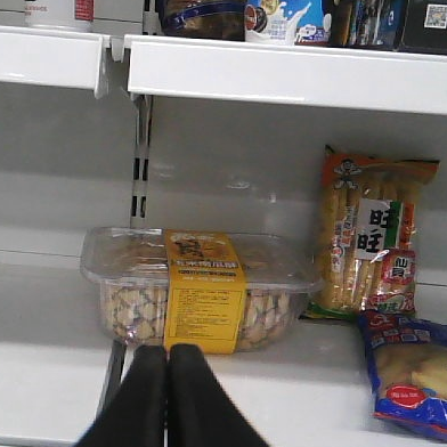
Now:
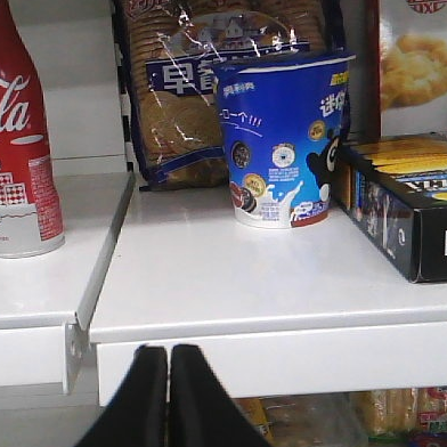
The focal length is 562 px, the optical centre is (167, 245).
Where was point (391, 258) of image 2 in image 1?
[379, 45]
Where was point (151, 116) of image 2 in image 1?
out of view
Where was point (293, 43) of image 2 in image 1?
out of view
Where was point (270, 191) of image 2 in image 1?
[282, 8]
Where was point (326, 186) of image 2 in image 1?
[329, 16]
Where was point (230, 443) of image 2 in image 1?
on the gripper
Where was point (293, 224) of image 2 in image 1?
[296, 44]
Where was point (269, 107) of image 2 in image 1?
out of view
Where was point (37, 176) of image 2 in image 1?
out of view
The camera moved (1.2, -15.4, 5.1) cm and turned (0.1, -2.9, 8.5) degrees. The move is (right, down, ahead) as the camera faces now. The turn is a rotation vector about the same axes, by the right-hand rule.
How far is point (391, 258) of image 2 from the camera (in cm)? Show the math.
Match in image 1: (379, 45)
Lens distortion: small
Without the rotation = (379, 45) rotated by (-0.1, 2.9, -8.5) degrees = (379, 10)
Parallax in y = 10 - 258 = -248 px
Pixels from centre = 10 - 245 = -235 px
Depth = (focal length · move down - pixels from centre · move ahead) / parallax = (562 · (-15.4) - (-235) · 5.1) / (-248) = (-8654.8 - (-1198.5)) / (-248) = -7456.3 / (-248) = 30.1 cm
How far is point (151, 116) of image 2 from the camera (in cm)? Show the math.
Match in image 1: out of view, so can't triangulate
Depth by eye ≈ 49.2 cm
